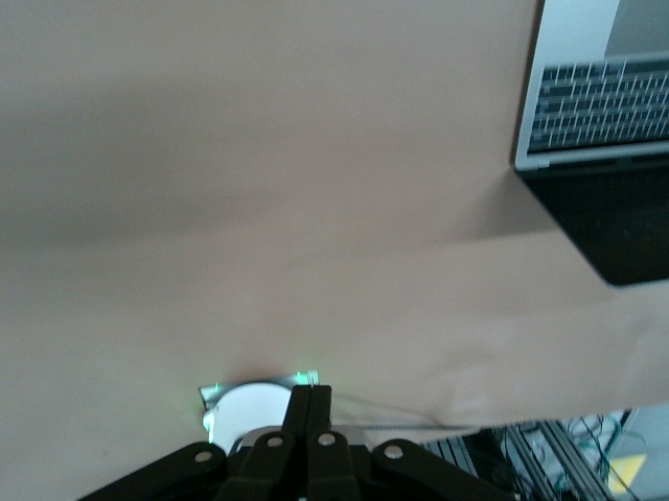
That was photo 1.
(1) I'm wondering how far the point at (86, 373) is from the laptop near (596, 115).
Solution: Estimated: 30.7 in.
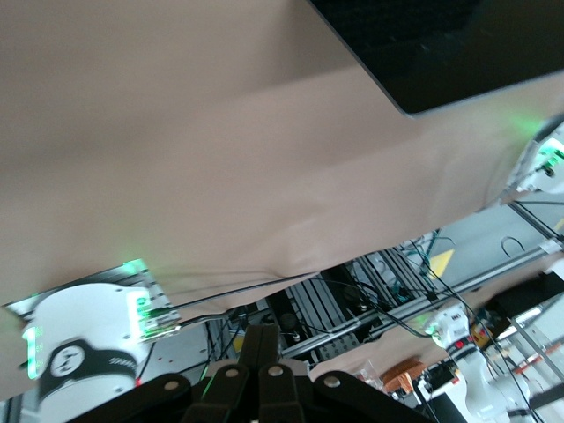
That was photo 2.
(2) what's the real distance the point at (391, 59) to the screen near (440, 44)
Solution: About 1.9 in.
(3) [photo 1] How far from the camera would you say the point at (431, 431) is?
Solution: I'd estimate 31.5 in.
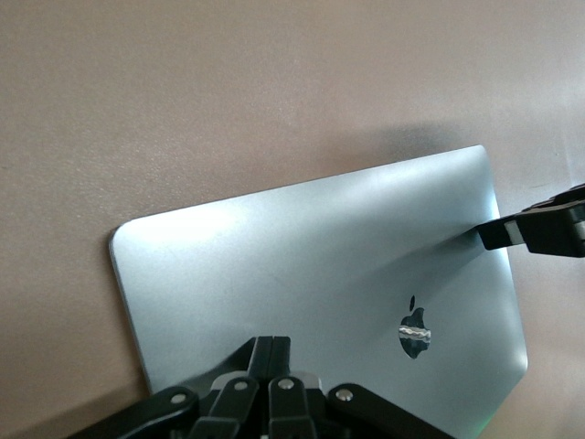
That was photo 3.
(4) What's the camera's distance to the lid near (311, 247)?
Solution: Approximately 7.3 in.
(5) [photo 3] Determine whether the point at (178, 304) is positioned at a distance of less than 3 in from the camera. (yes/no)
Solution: no
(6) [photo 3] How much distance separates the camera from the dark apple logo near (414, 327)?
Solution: Approximately 9.1 in.
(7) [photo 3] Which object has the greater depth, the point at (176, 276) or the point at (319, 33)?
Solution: That would be the point at (319, 33).
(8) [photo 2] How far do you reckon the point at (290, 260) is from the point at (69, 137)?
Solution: Roughly 17.5 in in a straight line.
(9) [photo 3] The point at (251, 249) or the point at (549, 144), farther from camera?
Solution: It's the point at (549, 144).
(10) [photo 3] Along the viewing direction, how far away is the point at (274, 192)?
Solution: About 6.9 in from the camera.
